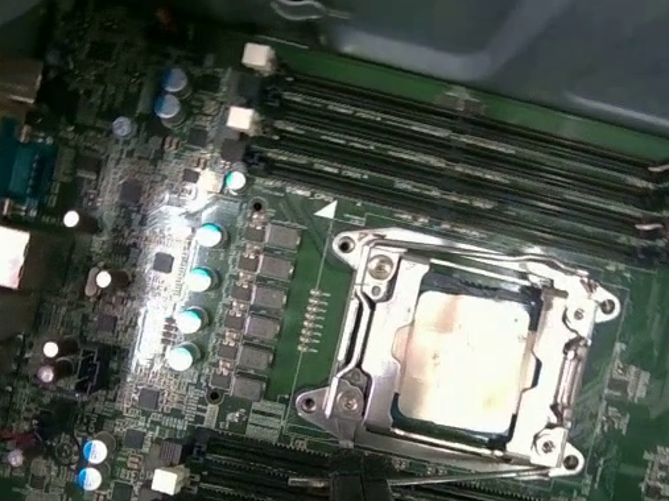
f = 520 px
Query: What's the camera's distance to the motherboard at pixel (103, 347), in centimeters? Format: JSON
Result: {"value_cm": 17.3}
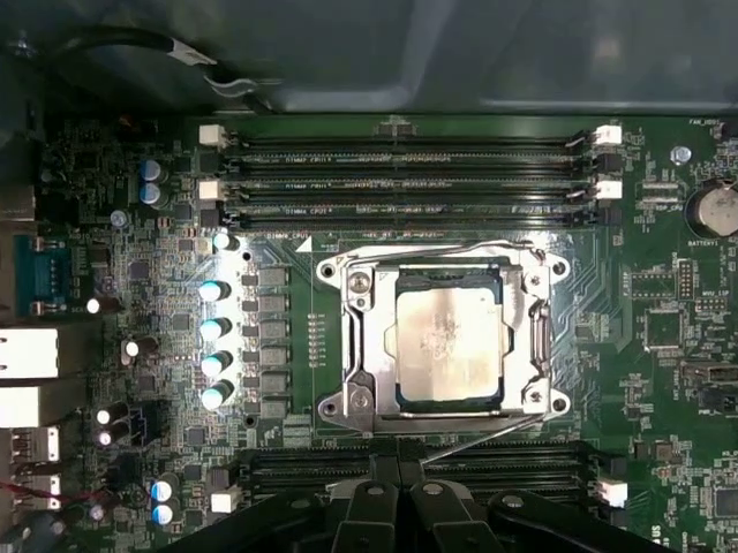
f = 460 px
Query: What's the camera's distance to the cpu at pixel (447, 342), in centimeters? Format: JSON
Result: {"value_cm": 17.9}
